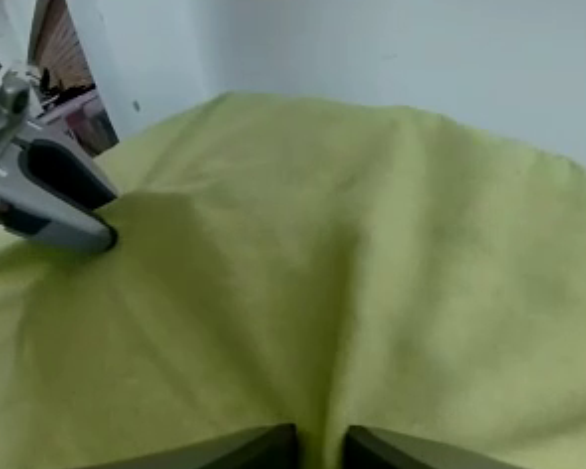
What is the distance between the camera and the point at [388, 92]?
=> 16.4 inches.
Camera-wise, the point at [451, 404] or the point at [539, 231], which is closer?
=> The point at [451, 404].
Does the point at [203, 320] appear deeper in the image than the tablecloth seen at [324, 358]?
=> Yes.
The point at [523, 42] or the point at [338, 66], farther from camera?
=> The point at [338, 66].
